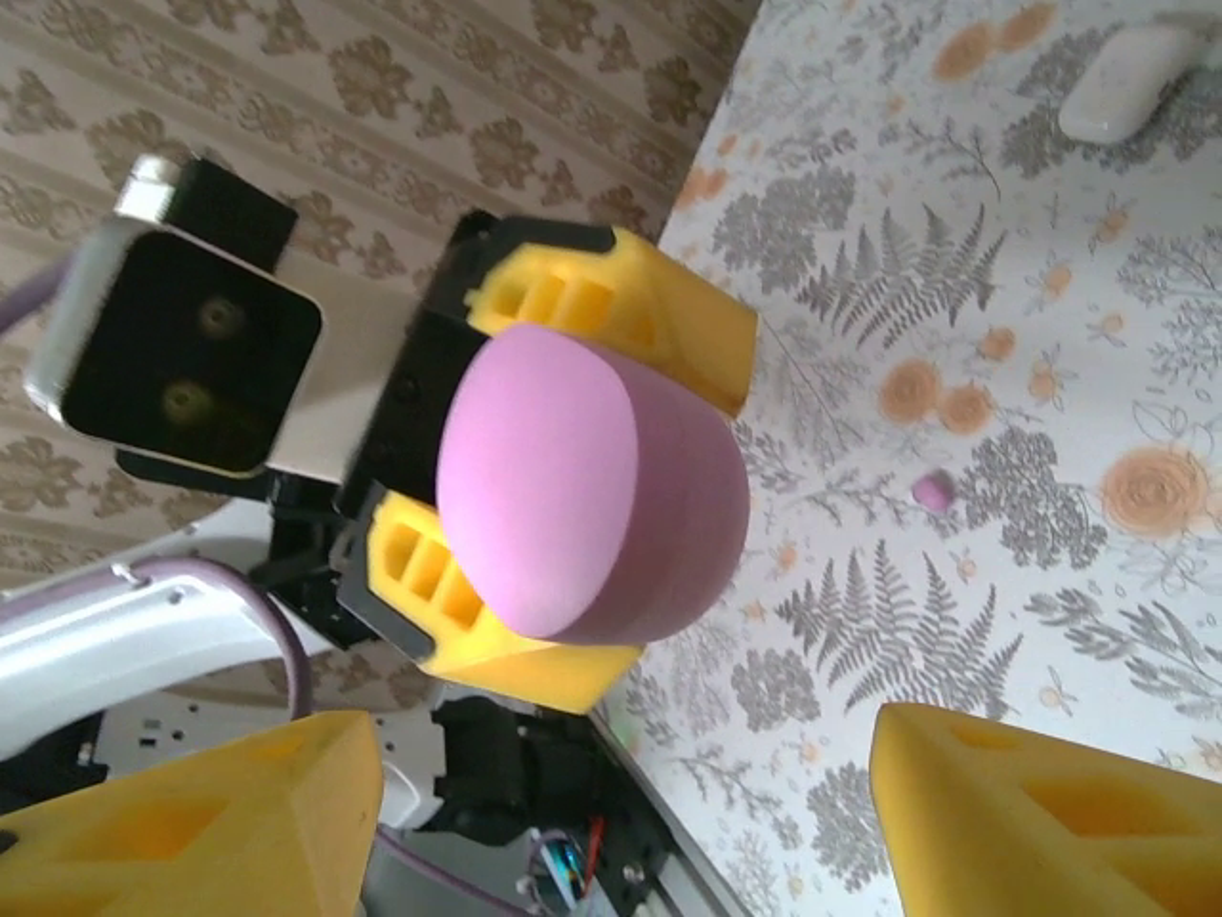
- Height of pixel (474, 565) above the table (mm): 328
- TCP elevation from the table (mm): 315
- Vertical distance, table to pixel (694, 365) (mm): 303
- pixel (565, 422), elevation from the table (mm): 328
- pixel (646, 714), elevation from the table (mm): 0
